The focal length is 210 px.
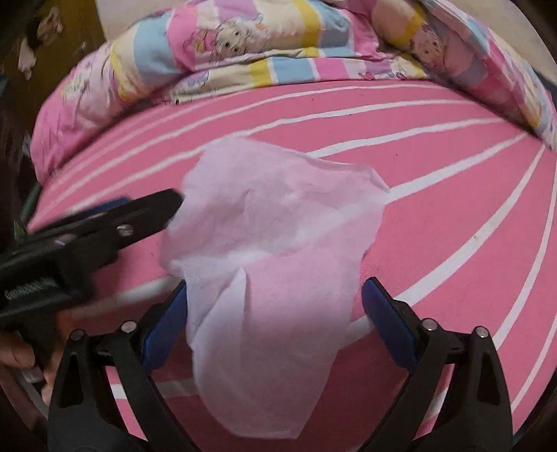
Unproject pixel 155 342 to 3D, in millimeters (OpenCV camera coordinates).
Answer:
(-48, 47, 64)

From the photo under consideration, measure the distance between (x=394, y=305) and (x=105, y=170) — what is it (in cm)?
32.9

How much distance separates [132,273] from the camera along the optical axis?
0.124 m

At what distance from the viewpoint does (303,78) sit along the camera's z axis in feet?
0.919

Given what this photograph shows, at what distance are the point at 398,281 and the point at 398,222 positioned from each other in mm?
42

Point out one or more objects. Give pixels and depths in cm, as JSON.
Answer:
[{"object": "tissue", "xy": [275, 243], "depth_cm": 11.7}, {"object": "striped bed", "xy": [453, 195], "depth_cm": 13.4}]

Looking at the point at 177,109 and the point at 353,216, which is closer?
the point at 353,216

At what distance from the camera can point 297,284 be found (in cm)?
10.6

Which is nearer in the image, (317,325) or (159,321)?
(159,321)

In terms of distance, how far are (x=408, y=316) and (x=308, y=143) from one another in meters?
0.160

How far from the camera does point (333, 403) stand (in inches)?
2.83

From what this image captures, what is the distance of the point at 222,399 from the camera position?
0.076 meters

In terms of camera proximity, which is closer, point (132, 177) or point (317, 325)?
point (317, 325)

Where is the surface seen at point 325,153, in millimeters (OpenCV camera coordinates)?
(39, -59, 173)

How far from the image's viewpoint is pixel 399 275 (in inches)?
4.15

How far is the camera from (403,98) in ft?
0.803

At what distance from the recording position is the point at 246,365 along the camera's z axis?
0.087 metres

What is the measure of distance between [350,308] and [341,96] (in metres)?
0.265
